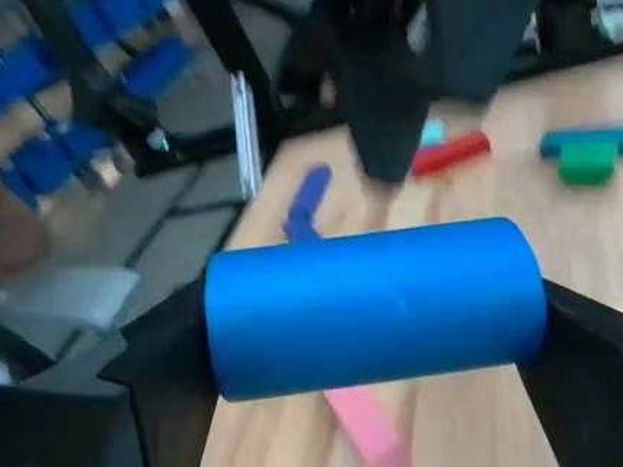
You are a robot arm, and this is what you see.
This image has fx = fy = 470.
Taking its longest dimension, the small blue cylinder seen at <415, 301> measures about 0.059 meters.
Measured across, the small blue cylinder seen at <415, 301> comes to 0.027 meters.
